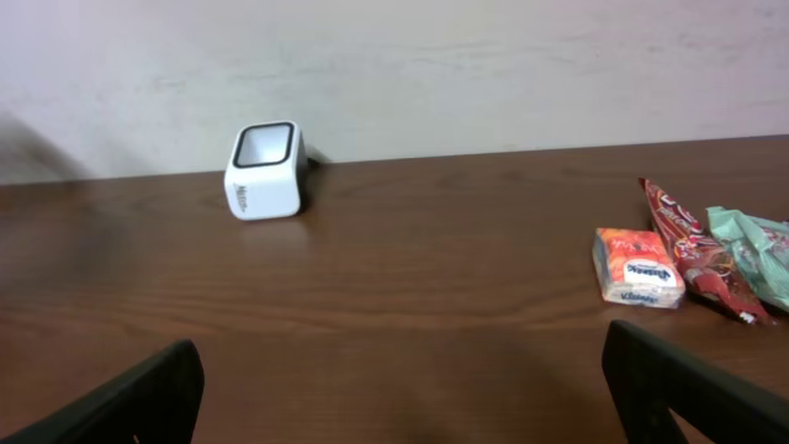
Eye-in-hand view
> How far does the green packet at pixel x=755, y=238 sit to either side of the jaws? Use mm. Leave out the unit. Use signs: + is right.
285
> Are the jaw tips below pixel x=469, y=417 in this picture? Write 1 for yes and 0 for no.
0
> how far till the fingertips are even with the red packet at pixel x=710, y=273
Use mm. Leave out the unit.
186
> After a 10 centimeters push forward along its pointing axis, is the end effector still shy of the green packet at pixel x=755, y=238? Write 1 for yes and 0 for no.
1
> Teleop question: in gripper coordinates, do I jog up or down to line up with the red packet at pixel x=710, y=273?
down
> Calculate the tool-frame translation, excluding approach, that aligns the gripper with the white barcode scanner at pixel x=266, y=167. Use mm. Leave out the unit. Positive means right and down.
[-151, 70]
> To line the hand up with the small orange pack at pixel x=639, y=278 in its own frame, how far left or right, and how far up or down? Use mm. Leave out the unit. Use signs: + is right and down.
[191, 97]
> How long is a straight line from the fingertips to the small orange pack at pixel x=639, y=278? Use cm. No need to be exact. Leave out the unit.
29
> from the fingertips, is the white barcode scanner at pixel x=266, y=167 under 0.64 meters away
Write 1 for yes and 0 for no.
1
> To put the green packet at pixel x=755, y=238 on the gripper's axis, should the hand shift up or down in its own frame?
down
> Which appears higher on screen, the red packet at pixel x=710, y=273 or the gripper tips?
the red packet at pixel x=710, y=273
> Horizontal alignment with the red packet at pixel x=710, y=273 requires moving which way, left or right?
right
